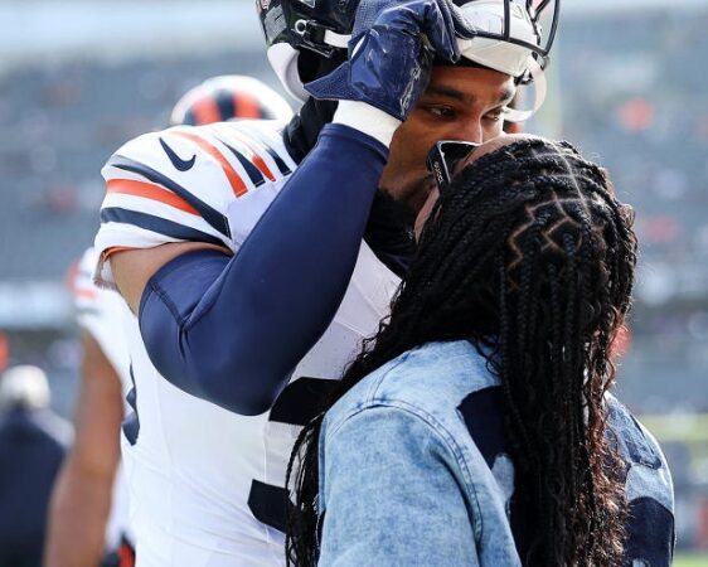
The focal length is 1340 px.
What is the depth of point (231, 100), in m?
4.055
